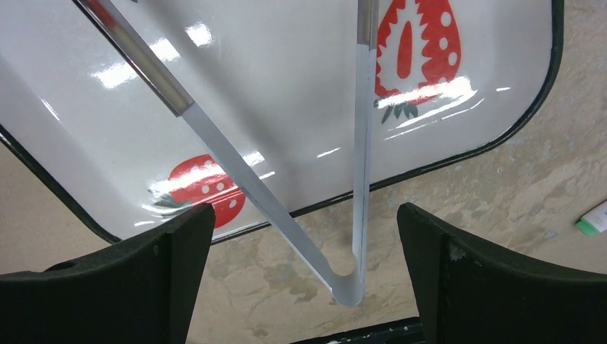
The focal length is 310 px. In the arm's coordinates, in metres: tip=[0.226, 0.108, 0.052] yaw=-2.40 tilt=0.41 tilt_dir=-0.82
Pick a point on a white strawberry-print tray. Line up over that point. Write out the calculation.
White strawberry-print tray: pixel (258, 55)
Spot straight below the gripper: (307, 174)
Offset right in the picture ≈ -0.023 m
Offset up in the picture ≈ 0.066 m
Picture right, in the arm's axes = (cos(yaw), sin(yaw)) = (cos(-2.40), sin(-2.40)) = (-0.737, -0.675)
Picture up, in the arm's axes = (-sin(yaw), cos(yaw)) = (0.675, -0.737)
Move = offset right · picture right + offset up · picture up = -0.023 · (-0.737, -0.675) + 0.066 · (0.675, -0.737) = (0.062, -0.033) m
Target = tip + move = (0.226, 0.108) + (0.062, -0.033) = (0.288, 0.075) m
Distance to move = √(0.062² + (-0.033)²) = 0.070 m
Lined up before moving (within 0.02 m)? 0.070 ≥ 0.02, so no
